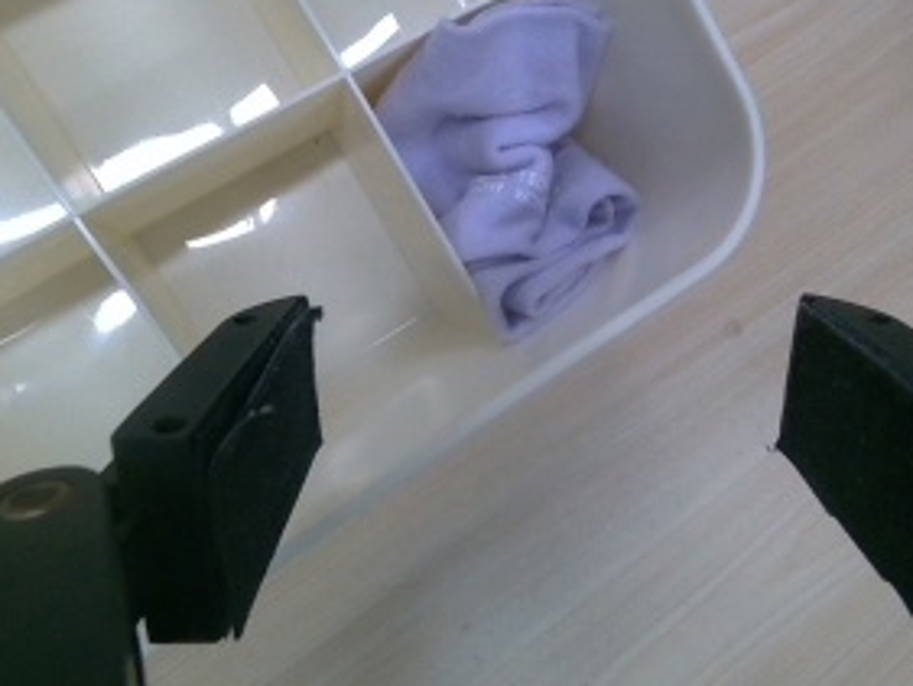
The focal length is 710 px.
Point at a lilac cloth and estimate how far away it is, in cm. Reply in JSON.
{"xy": [482, 105], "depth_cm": 15.6}
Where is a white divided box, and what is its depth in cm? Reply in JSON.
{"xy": [95, 164], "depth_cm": 16.9}
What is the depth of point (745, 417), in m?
0.227
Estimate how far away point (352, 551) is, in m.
0.191
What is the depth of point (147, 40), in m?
0.172
